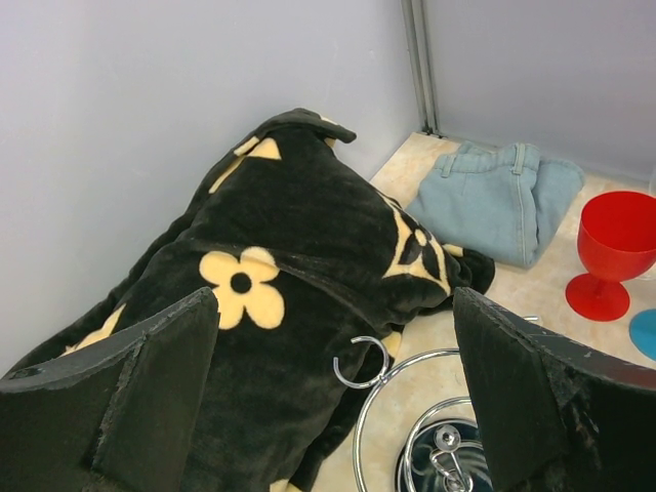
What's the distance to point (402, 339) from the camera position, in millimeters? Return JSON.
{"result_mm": 583}
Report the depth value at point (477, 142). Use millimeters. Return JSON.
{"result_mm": 857}
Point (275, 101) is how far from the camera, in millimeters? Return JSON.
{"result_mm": 591}
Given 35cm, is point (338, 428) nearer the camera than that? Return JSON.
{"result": false}
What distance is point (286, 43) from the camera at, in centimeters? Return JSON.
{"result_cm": 57}
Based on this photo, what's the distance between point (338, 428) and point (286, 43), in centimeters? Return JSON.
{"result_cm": 53}
